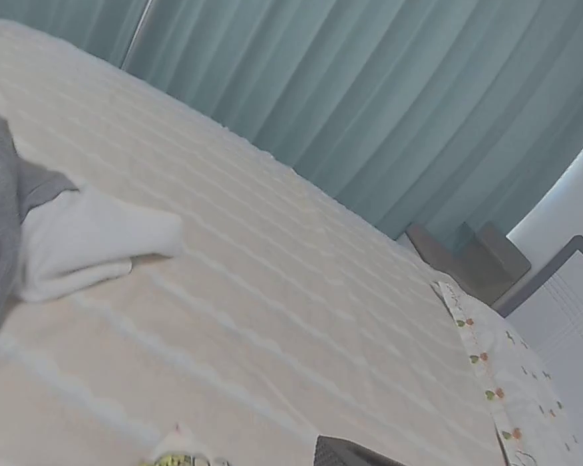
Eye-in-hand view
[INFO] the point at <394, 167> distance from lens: 1377mm
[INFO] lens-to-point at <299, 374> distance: 356mm
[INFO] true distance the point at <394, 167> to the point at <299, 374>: 1158mm
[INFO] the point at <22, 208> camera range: 231mm
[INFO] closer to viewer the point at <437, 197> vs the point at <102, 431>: The point at <102, 431>
